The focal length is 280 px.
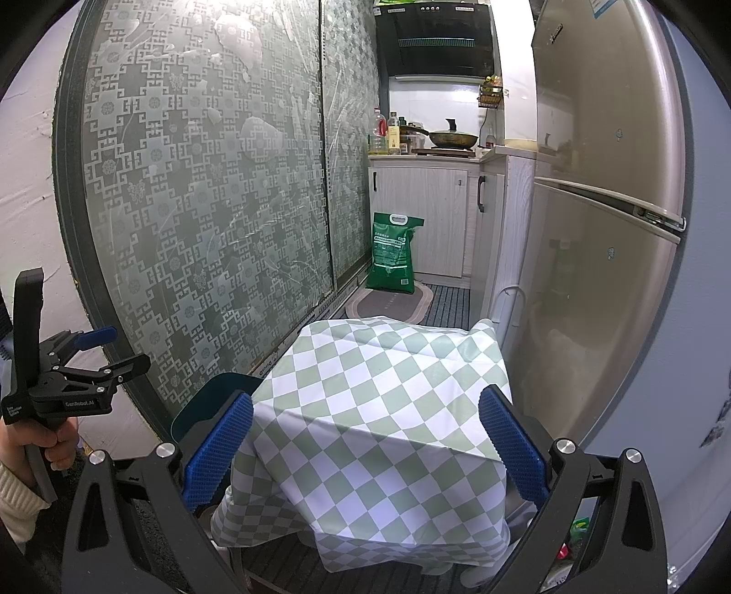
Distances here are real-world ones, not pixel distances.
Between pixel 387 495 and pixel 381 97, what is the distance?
211.1 cm

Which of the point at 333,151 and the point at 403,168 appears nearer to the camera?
the point at 333,151

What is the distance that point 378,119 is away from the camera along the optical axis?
126.3 centimetres

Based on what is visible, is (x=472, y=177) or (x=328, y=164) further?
(x=472, y=177)

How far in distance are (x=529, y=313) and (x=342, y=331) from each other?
34.3cm

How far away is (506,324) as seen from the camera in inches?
24.61

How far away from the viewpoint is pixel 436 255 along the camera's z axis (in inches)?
60.14

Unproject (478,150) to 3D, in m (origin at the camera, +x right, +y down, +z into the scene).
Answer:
(0.607, -0.836, 1.229)

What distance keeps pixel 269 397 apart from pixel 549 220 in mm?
458

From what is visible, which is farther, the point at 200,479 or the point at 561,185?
the point at 561,185

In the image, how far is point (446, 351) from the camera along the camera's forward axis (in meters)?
0.350

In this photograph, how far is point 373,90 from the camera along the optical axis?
1405 mm

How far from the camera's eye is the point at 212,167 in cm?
52.8

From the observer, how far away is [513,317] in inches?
23.36

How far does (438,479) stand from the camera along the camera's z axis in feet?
0.743

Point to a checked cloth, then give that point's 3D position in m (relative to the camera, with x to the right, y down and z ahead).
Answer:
(383,411), at (0.020, 0.109, 0.279)

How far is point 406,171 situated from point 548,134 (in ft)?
3.724

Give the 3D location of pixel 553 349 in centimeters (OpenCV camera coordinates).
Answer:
(24.8, 5.5, 30.3)
